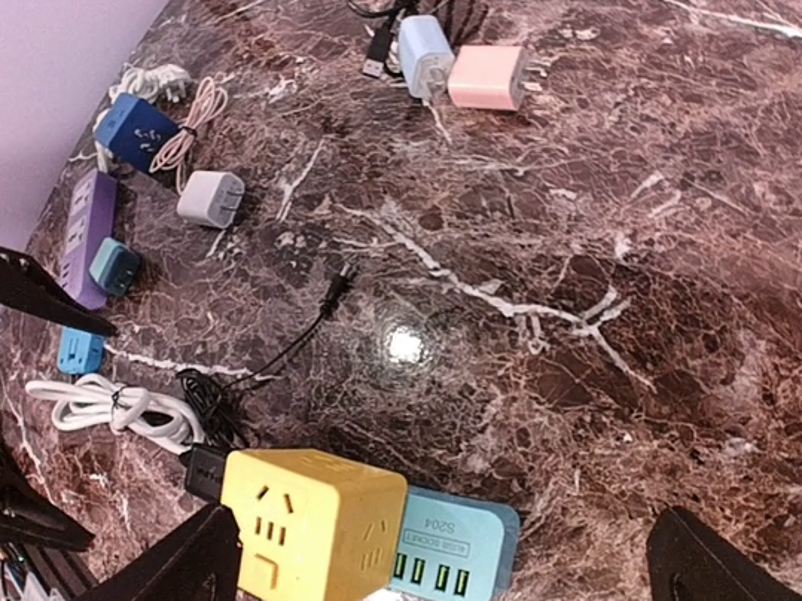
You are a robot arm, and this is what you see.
gripper pushed 3.5 centimetres where it points... still short of the yellow cube at 317,527? Yes
The yellow cube at 317,527 sits on which side of the fingers, left or right? Answer in a sentence. I'd say left.
